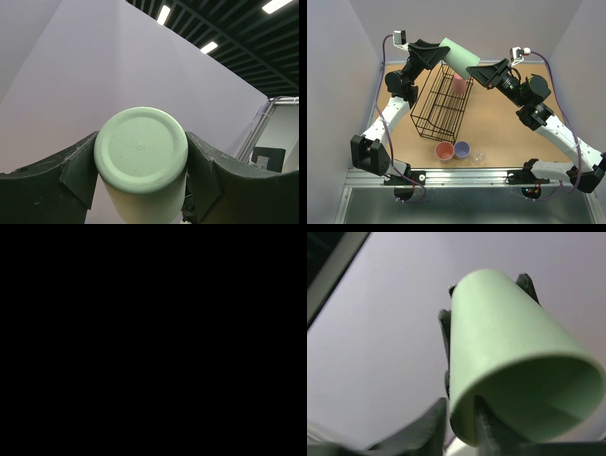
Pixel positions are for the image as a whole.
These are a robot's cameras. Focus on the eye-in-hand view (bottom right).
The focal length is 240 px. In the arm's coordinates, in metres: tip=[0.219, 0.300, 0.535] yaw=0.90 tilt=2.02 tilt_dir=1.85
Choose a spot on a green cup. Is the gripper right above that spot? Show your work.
Green cup: at (515, 351)
Going straight down, the gripper lands at: (466, 406)
Error right in the image: about 0.042 m
Error up in the image: about -0.043 m (measured in the arm's xy plane; from this camera angle, the point appears above the landing spot)
Image right, in the arm's axes = (cos(yaw), sin(yaw)) = (cos(0.90), sin(0.90)) = (0.622, 0.783)
Image up, in the arm's axes = (-sin(yaw), cos(yaw)) = (-0.783, 0.622)
Move = error right * image right + error up * image up = 0.042 * (0.622, 0.783) + (-0.043) * (-0.783, 0.622) = (0.060, 0.006) m
Target = tip + move = (0.219, 0.300) + (0.060, 0.006) = (0.279, 0.306) m
Distance to move = sqrt(0.060^2 + 0.006^2) = 0.060 m
Lined up (within 0.02 m)? 0.060 >= 0.02, so no
